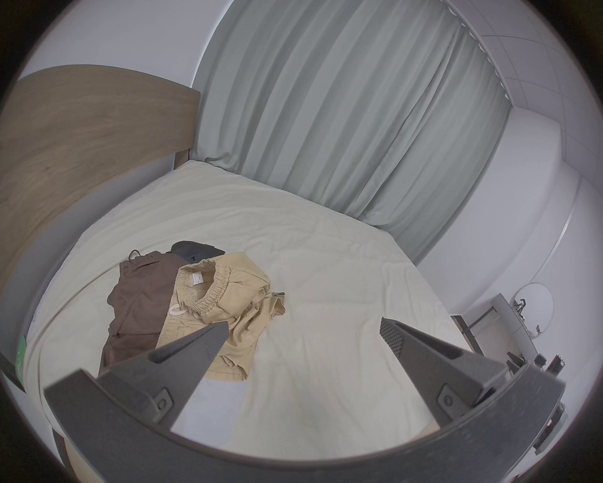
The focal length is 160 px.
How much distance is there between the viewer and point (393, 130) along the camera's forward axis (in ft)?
3.382

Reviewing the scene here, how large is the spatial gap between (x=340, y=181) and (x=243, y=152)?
2.628ft

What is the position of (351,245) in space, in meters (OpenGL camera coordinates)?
(0.307, -0.023, -0.972)

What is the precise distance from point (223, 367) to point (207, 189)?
788mm

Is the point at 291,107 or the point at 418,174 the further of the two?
the point at 418,174

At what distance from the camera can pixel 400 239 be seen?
1721mm

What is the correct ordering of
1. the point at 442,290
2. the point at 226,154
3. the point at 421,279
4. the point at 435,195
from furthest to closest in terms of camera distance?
the point at 442,290 → the point at 435,195 → the point at 421,279 → the point at 226,154

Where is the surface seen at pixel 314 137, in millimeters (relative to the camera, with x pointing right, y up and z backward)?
(94, 749, -1047)

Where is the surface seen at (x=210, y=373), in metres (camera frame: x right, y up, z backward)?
(-0.164, -0.238, -0.220)

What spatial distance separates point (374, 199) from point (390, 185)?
20.1 cm

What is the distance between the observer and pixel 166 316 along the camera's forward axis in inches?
9.55

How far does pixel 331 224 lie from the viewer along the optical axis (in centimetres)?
110.2

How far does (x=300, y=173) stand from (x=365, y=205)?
0.643 meters

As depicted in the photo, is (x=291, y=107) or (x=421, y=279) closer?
(x=291, y=107)

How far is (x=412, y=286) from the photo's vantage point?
90.4 cm

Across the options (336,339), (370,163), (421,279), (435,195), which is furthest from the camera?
(435,195)

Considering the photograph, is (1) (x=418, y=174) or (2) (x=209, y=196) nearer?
(2) (x=209, y=196)

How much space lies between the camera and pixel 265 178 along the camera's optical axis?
1.185 m

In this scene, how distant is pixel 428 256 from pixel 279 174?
208.4cm

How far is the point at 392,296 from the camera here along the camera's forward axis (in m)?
0.721

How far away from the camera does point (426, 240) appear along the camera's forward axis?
1.719m

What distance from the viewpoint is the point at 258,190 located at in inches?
40.56

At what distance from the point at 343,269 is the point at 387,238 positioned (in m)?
0.985
